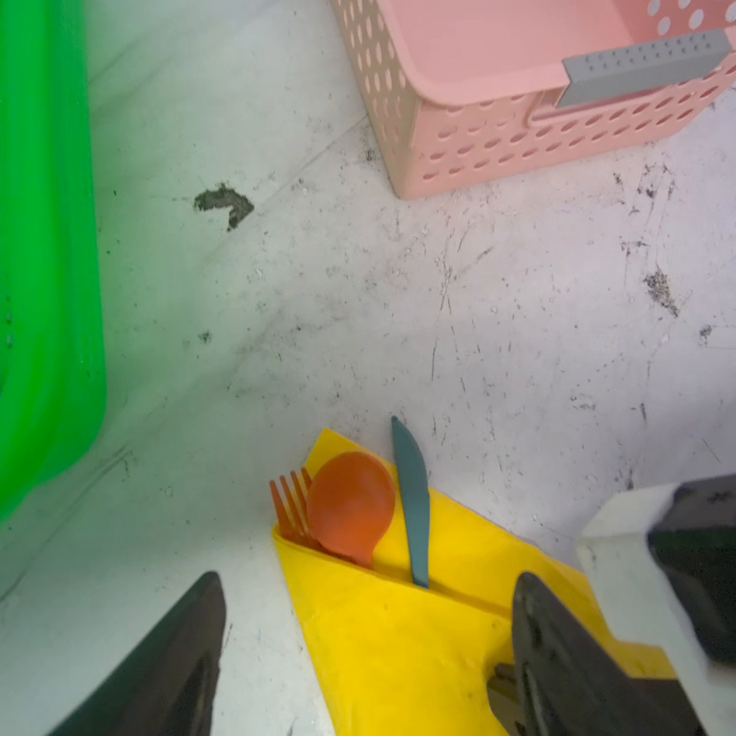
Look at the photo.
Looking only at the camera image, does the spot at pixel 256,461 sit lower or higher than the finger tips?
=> higher
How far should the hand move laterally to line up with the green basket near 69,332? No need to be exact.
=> left 8 centimeters
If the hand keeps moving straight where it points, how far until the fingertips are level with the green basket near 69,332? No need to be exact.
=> 5 centimeters
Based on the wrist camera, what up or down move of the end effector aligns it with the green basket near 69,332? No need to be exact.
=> up 4 centimeters
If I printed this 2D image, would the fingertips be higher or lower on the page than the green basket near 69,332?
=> lower
